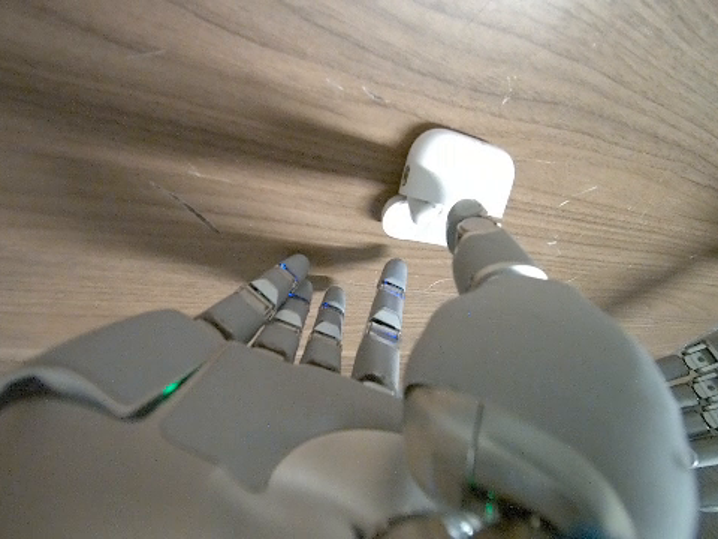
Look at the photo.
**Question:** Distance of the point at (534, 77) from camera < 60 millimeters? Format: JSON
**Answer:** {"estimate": false}

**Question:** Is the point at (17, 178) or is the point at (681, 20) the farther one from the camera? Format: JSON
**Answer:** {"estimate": "point at (681, 20)"}

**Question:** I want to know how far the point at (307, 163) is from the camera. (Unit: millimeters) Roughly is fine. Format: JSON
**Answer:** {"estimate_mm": 133}

